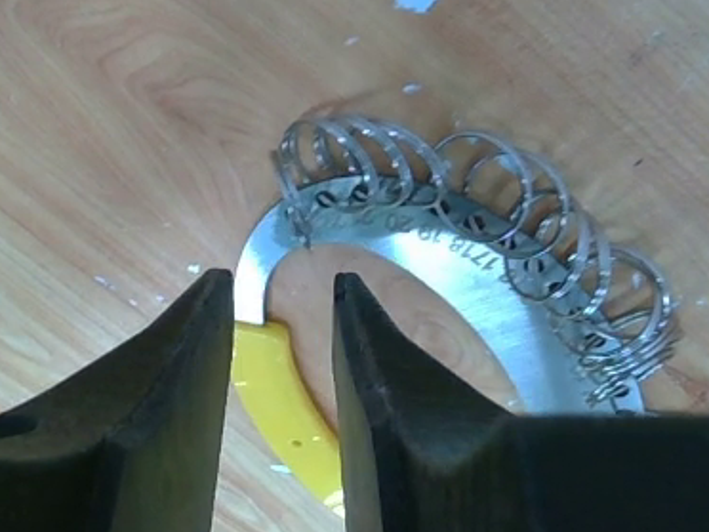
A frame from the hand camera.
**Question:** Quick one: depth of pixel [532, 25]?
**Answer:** Approx. 133 millimetres

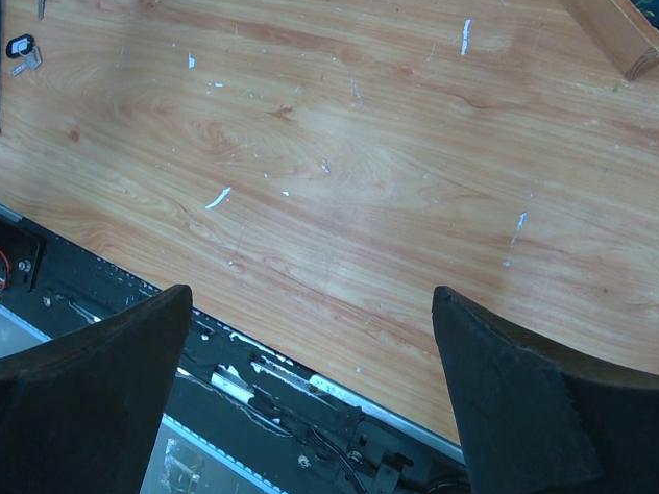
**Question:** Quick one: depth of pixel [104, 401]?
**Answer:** Approx. 92 millimetres

